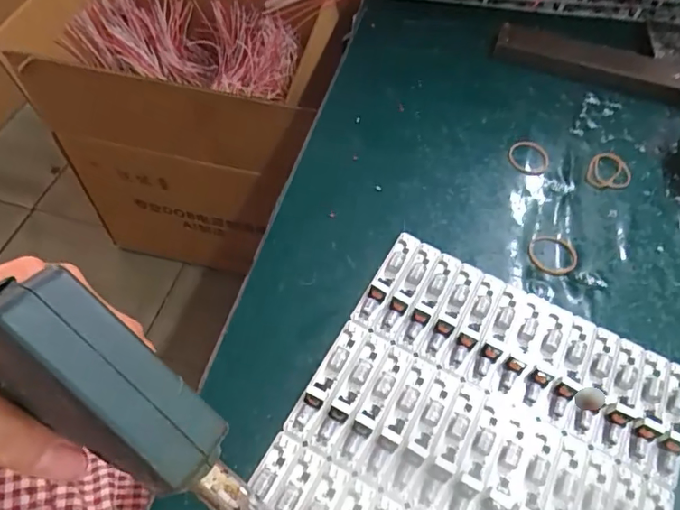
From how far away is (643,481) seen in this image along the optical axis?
26.5cm

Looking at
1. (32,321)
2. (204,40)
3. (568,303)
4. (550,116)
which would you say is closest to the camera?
(32,321)

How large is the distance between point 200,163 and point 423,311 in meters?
0.641

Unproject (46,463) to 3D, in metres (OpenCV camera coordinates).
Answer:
(-0.111, 0.079, 0.194)

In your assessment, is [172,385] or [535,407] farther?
[535,407]

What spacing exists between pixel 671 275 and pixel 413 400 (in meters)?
0.198

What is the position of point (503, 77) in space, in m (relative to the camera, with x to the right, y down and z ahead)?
(0.139, -0.151, 0.434)

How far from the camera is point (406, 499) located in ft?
0.843

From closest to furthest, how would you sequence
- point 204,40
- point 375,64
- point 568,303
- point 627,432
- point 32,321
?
point 32,321 → point 627,432 → point 568,303 → point 375,64 → point 204,40

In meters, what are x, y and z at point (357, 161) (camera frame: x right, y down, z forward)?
(0.013, -0.069, 0.377)

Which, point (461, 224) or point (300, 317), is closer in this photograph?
point (300, 317)

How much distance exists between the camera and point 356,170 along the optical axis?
37.1 centimetres

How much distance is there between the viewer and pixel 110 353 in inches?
6.32

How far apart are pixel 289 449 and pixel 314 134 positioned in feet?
0.773

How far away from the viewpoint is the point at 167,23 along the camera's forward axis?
3.625 ft

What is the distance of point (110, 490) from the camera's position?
369 millimetres

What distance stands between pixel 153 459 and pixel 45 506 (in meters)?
0.259

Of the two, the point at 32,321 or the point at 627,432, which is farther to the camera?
the point at 627,432

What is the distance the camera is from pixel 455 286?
0.320 m

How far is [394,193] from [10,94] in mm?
1299

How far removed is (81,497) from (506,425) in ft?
0.960

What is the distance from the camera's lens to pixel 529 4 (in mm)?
466

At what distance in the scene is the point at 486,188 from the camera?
371 millimetres
